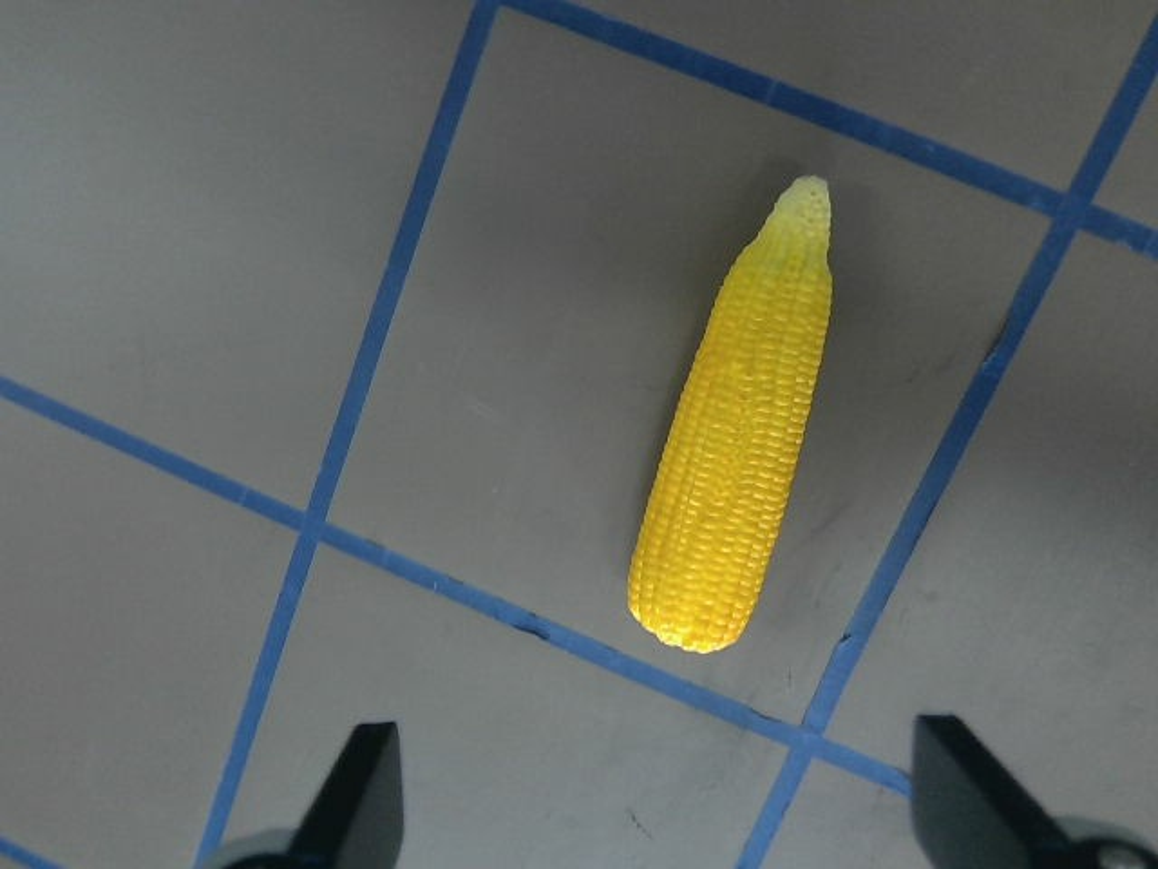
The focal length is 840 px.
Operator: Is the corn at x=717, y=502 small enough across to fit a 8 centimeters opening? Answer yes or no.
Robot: Yes.
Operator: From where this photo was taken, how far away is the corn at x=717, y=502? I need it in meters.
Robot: 0.307 meters.
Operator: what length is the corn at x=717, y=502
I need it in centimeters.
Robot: 18.1 centimeters.
